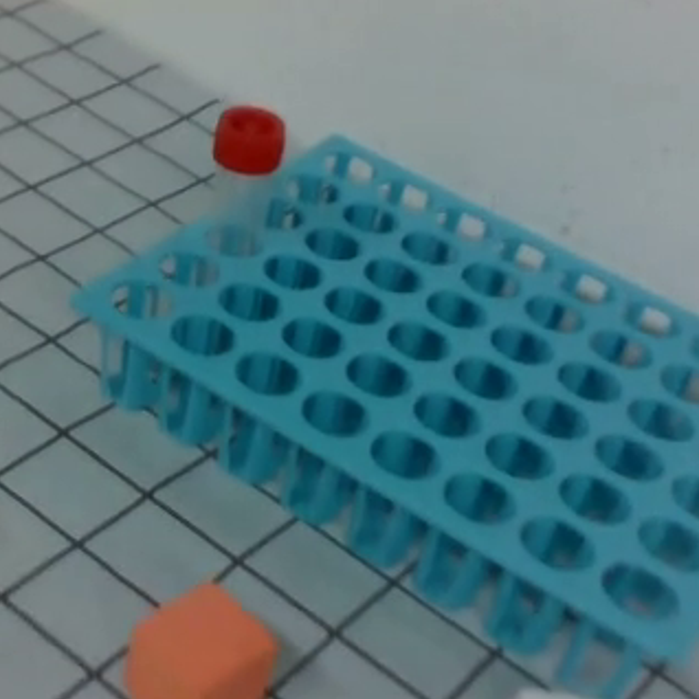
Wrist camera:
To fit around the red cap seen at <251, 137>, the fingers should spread 1.2 in.
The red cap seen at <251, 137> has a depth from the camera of 22.9 in.
